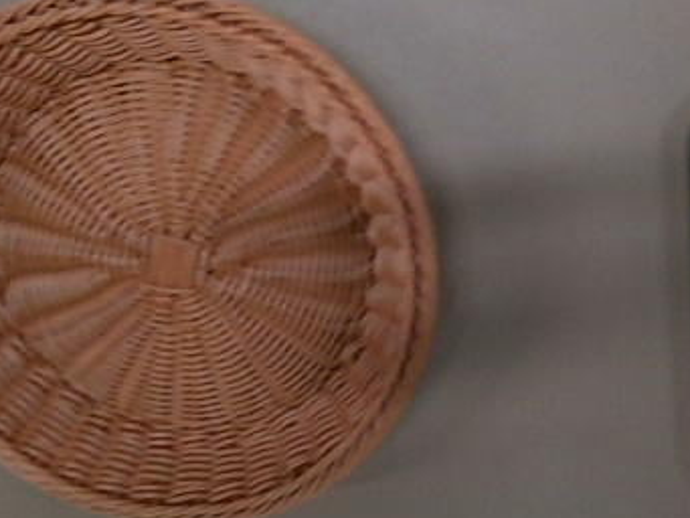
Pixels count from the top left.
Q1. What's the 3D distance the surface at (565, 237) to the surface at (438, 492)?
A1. Approximately 182 mm

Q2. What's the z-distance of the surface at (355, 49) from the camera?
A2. Approximately 426 mm

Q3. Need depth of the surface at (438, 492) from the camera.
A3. Approximately 490 mm

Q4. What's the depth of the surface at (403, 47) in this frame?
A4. Approximately 423 mm

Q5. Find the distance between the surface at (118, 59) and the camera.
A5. Approximately 423 mm

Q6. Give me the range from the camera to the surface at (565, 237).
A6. Approximately 439 mm

